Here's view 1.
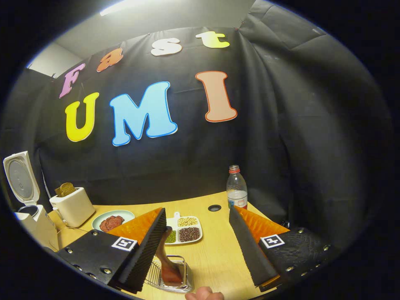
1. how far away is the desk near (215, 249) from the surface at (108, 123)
75.1 centimeters
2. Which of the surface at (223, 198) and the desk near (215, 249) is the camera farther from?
The surface at (223, 198)
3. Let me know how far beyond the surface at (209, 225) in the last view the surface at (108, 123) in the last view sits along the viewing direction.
17.3 centimeters
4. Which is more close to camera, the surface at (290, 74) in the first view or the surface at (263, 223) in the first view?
The surface at (263, 223) in the first view
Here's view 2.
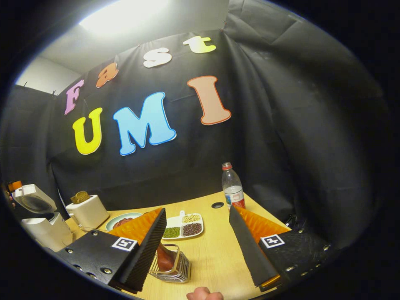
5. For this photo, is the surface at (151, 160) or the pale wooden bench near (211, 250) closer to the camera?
The pale wooden bench near (211, 250)
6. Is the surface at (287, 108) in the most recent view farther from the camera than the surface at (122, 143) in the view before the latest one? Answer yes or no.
No
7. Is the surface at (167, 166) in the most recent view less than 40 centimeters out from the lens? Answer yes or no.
No
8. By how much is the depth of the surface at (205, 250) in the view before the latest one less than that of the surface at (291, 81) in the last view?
12.5 centimeters
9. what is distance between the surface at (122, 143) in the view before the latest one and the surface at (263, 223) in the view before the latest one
65.2 centimeters
